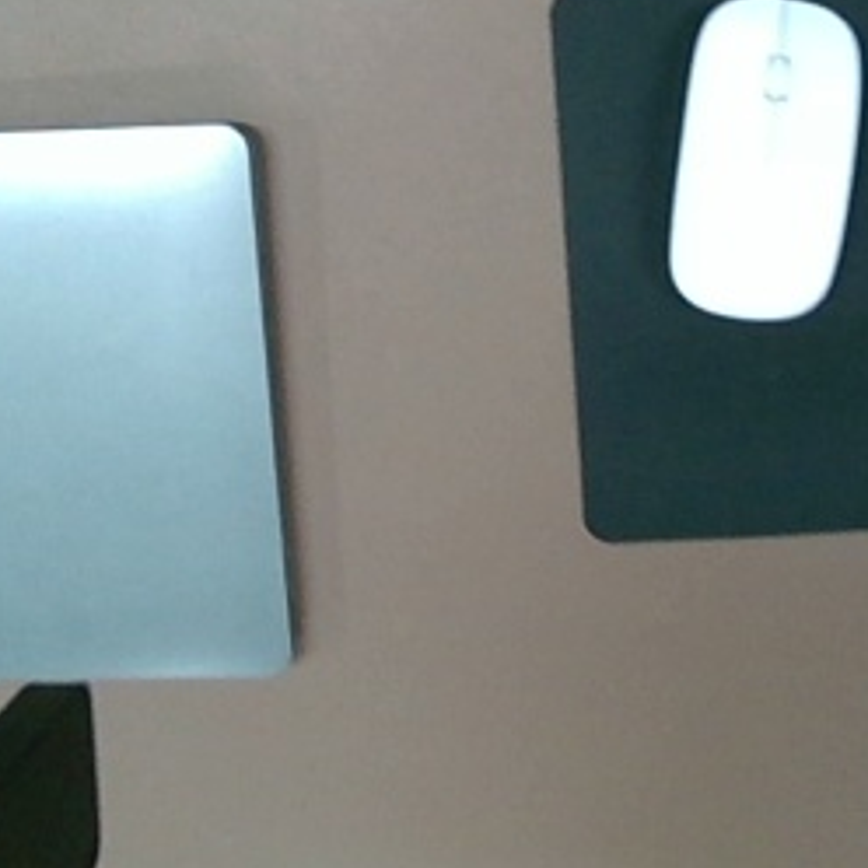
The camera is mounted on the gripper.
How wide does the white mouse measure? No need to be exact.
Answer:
60 mm.
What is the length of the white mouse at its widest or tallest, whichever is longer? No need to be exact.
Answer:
111 mm.
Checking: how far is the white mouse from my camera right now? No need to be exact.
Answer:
457 mm.
